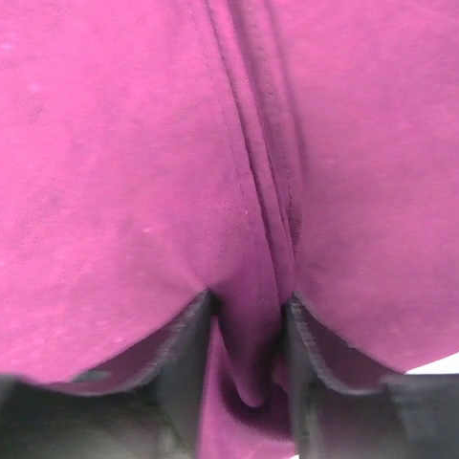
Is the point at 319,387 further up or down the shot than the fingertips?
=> down
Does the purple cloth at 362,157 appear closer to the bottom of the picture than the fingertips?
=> no
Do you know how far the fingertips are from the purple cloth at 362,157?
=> roughly 68 mm
